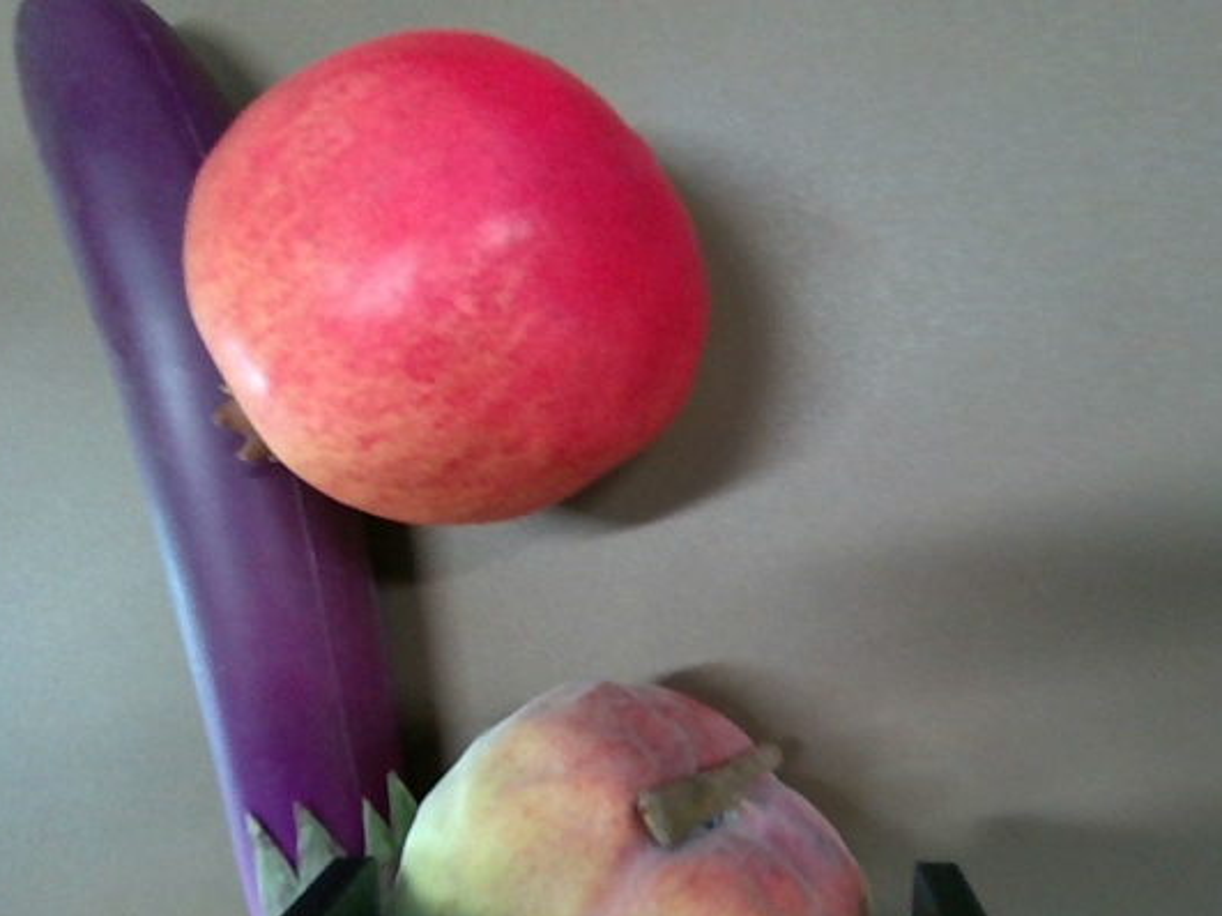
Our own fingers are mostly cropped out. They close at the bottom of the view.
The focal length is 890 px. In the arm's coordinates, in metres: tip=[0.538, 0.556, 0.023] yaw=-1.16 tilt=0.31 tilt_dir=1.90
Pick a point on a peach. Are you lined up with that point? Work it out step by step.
Peach: pixel (631, 884)
Going straight down, the gripper lands at: (658, 880)
Offset right in the picture ≈ 0.007 m (measured parallel to the ground, though from here the point appears left of the landing spot)
Offset up in the picture ≈ 0.013 m
Picture right, in the arm's axes = (cos(yaw), sin(yaw)) = (cos(-1.16), sin(-1.16)) = (0.399, -0.917)
Picture up, in the arm's axes = (-sin(yaw), cos(yaw)) = (0.917, 0.399)
Move = offset right * picture right + offset up * picture up = 0.007 * (0.399, -0.917) + 0.013 * (0.917, 0.399) = (0.015, -0.001) m
Goal = tip + move = (0.538, 0.556) + (0.015, -0.001) = (0.553, 0.555) m
Distance to move = sqrt(0.015^2 + (-0.001)^2) = 0.015 m
Lined up (within 0.02 m)? 0.015 < 0.02, so yes
